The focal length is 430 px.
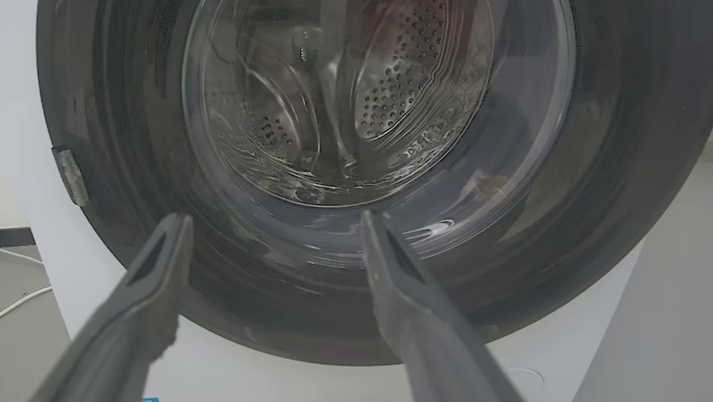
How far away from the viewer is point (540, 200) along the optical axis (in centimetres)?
39.4

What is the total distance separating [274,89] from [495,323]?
11.54 inches

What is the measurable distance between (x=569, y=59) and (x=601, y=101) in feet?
0.13

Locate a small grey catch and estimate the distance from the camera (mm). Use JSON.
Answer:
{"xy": [70, 175], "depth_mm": 296}

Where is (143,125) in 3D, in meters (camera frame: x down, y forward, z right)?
(-0.058, 0.309, -0.162)

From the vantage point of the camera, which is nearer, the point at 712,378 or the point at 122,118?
the point at 122,118

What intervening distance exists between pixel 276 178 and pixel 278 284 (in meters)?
0.10

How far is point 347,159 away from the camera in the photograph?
0.44m

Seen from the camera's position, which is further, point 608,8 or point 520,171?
point 520,171

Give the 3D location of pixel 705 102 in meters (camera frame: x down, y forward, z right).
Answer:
(-0.071, 0.342, 0.249)

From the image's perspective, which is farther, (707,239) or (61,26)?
(707,239)

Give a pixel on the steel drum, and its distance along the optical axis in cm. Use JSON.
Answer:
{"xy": [376, 70], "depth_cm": 40.2}

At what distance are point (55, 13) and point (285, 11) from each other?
0.553ft

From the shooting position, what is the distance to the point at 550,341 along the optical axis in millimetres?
550

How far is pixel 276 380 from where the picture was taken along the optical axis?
1.626ft

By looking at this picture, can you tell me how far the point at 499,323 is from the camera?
418 millimetres

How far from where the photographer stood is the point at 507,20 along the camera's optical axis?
1.240 ft

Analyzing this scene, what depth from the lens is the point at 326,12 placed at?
0.35 metres

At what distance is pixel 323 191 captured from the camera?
0.45 meters
